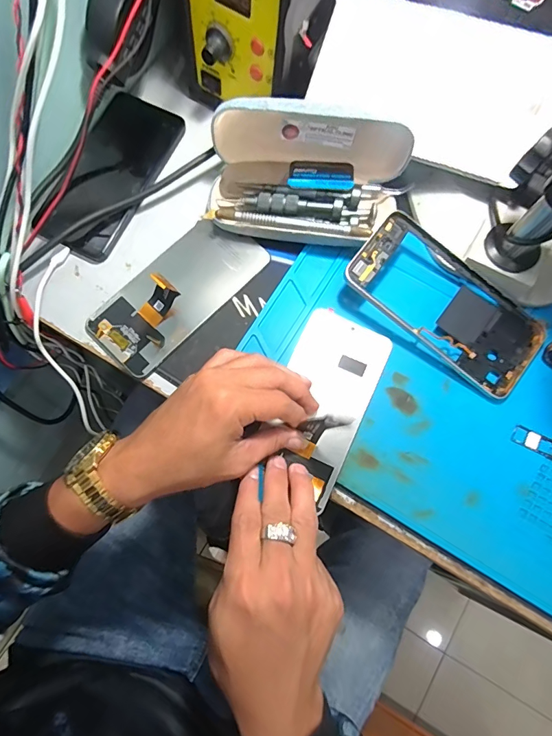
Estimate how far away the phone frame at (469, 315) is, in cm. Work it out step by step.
Edges: (366, 241), (526, 369)
True size: about 17.0 cm
Apparent size = sqrt((526 - 366)^2 + (369 - 241)^2) = 205 px
Focal length: about 400 px
Depth = focal length * true size / apparent size = 400 * 17.0 / 205 = 33.2 cm
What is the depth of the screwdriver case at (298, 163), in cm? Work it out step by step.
Edges: (212, 144), (414, 144)
True size: about 16.7 cm
Apparent size = 414 - 212 = 202 px
Depth = focal length * true size / apparent size = 400 * 16.7 / 202 = 33.1 cm
